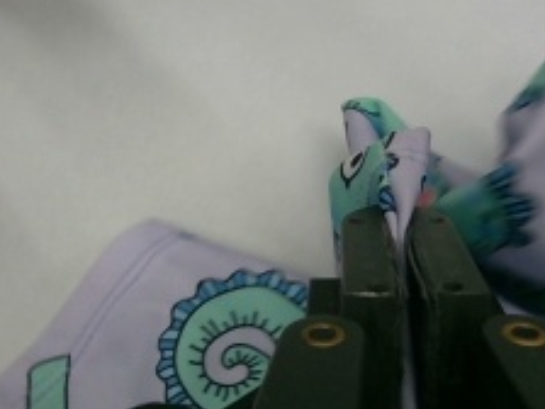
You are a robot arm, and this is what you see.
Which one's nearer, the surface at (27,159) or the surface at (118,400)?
The surface at (118,400).
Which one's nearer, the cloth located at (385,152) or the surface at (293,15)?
The cloth located at (385,152).
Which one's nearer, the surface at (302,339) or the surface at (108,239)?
The surface at (302,339).
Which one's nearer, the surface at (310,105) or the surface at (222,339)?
The surface at (222,339).
